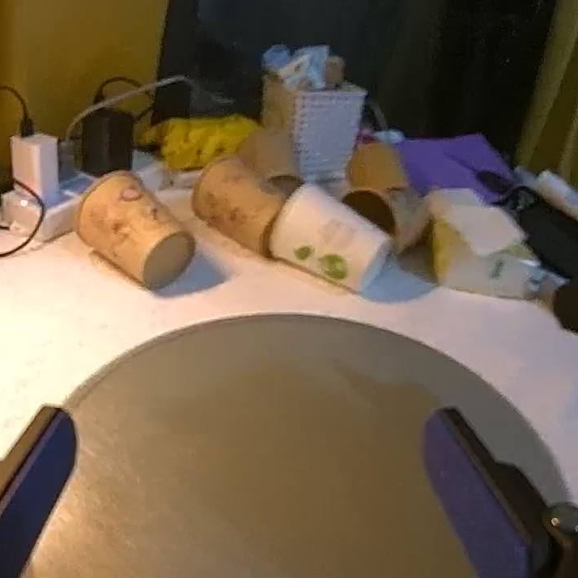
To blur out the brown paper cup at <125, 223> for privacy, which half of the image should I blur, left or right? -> left
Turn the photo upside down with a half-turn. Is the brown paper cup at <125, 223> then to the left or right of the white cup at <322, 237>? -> right
